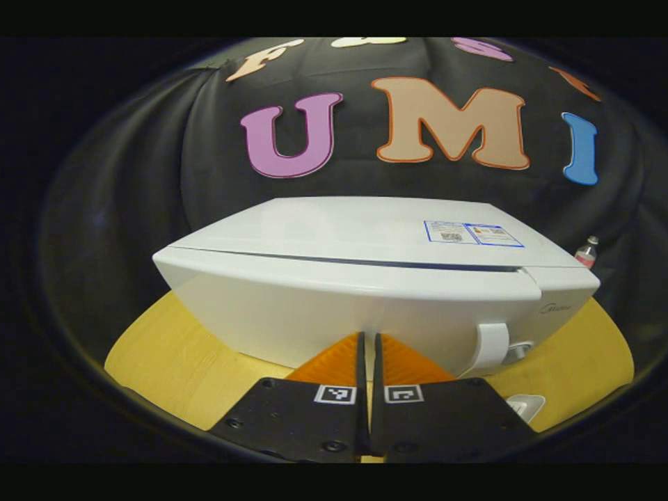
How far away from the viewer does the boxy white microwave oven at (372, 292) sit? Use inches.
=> Roughly 5 inches from the viewpoint.
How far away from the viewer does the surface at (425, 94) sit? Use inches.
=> Roughly 13 inches from the viewpoint.
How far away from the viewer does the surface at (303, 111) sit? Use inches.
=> Roughly 17 inches from the viewpoint.
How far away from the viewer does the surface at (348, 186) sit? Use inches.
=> Roughly 19 inches from the viewpoint.
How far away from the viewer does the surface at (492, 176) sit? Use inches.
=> Roughly 15 inches from the viewpoint.
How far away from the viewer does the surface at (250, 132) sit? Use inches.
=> Roughly 20 inches from the viewpoint.
